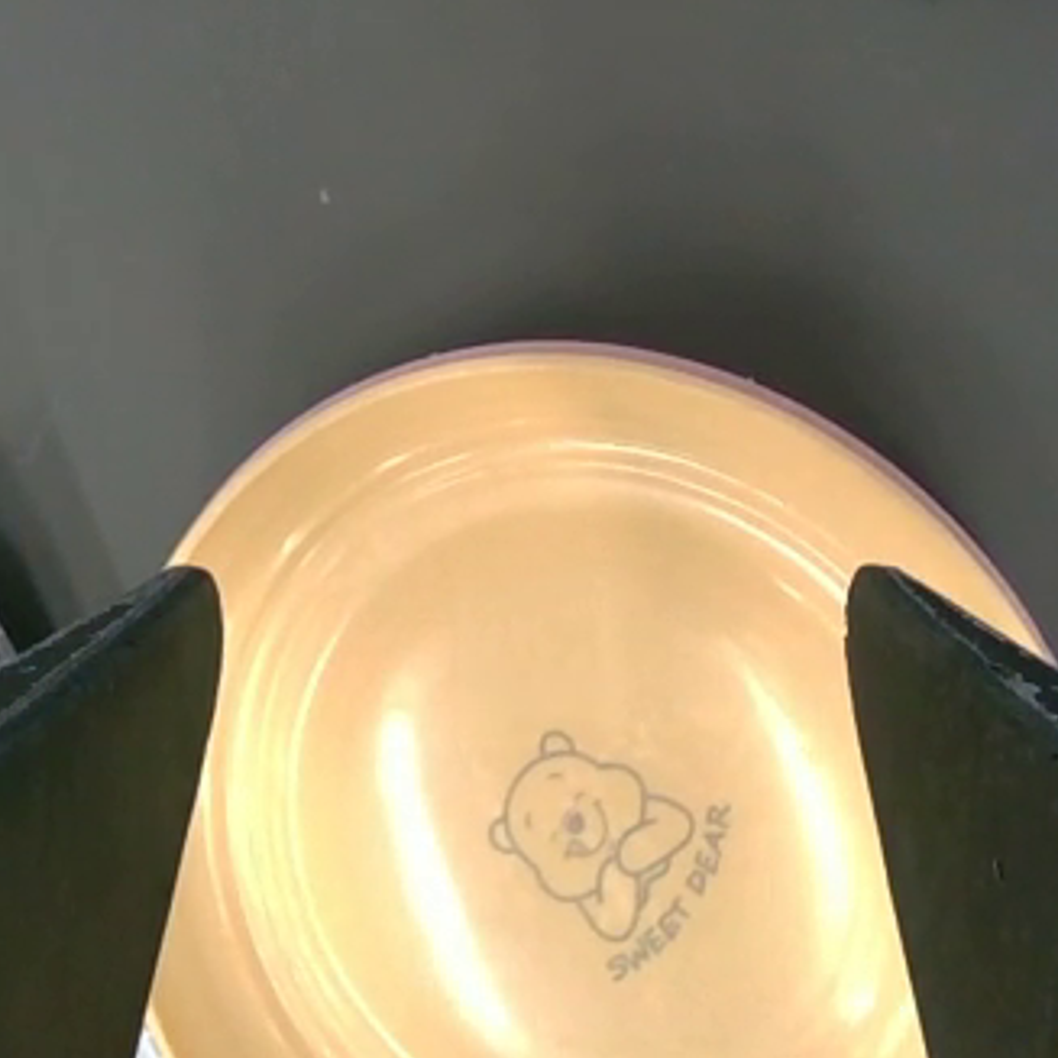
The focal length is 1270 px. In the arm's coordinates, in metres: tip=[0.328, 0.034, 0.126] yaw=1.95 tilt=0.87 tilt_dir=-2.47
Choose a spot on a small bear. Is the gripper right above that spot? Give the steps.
Small bear: at (587, 829)
Going straight down, the gripper lands at: (701, 505)
Gap right in the image ≈ -0.024 m
Gap up in the image ≈ -0.068 m
Image right, in the arm's axes = (cos(yaw), sin(yaw)) = (cos(1.95), sin(1.95)) = (-0.370, 0.929)
Image up, in the arm's axes = (-sin(yaw), cos(yaw)) = (-0.929, -0.370)
Move = gap right × image right + gap up × image up = -0.024 × (-0.370, 0.929) + (-0.068) × (-0.929, -0.370) = (0.072, 0.003) m
Target = tip + move = (0.328, 0.034) + (0.072, 0.003) = (0.400, 0.037) m
Length of the move = √(0.072² + 0.003²) = 0.072 m
Lined up (within 0.02 m)? 0.072 ≥ 0.02, so no
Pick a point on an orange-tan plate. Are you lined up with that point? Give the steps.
Orange-tan plate: at (532, 904)
Going straight down, the gripper lands at: (701, 505)
Gap right in the image ≈ -0.036 m
Gap up in the image ≈ -0.085 m
Image right, in the arm's axes = (cos(yaw), sin(yaw)) = (cos(1.95), sin(1.95)) = (-0.370, 0.929)
Image up, in the arm's axes = (-sin(yaw), cos(yaw)) = (-0.929, -0.370)
Move = gap right × image right + gap up × image up = -0.036 × (-0.370, 0.929) + (-0.085) × (-0.929, -0.370) = (0.092, -0.002) m
Target = tip + move = (0.328, 0.034) + (0.092, -0.002) = (0.420, 0.032) m
Length of the move = √(0.092² + (-0.002)²) = 0.092 m
Lined up (within 0.02 m)? 0.092 ≥ 0.02, so no
